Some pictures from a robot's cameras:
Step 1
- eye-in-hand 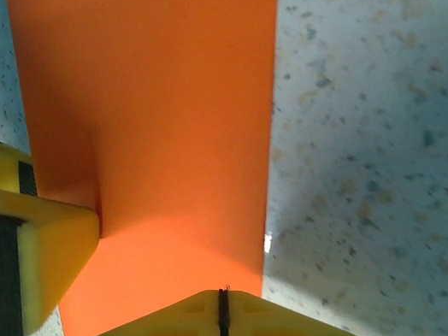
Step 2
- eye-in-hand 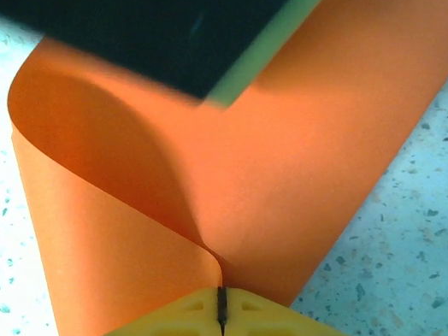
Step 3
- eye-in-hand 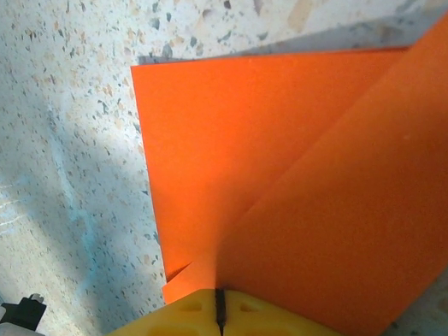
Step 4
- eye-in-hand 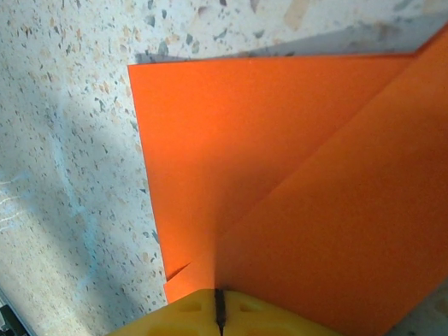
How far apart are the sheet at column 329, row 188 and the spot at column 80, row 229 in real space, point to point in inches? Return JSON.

{"value_in": 5.2}

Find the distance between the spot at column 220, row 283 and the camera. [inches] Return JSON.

{"value_in": 3.4}

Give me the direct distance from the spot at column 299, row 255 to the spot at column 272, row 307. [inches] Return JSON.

{"value_in": 0.7}

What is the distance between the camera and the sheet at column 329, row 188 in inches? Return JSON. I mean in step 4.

{"value_in": 2.3}

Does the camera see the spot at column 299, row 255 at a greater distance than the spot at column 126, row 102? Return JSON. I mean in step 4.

{"value": false}

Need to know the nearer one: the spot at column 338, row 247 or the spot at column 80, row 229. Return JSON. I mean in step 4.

{"value": "spot at column 338, row 247"}

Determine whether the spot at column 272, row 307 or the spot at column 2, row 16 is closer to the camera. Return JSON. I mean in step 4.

{"value": "spot at column 272, row 307"}

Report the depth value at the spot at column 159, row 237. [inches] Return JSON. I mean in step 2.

{"value_in": 3.7}

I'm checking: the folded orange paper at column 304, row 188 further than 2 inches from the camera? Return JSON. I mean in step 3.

{"value": true}

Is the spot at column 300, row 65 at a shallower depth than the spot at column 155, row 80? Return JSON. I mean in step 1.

{"value": true}

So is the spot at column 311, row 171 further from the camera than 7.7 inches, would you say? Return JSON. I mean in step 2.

{"value": false}

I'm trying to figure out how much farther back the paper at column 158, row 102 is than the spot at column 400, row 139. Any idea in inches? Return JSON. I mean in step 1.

{"value_in": 1.3}

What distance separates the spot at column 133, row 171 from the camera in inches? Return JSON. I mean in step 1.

{"value_in": 4.7}

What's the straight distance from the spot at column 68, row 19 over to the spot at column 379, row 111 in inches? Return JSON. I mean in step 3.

{"value_in": 3.9}

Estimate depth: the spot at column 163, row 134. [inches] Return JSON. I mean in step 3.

{"value_in": 3.4}

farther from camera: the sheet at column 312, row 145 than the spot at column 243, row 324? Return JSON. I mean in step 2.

{"value": true}

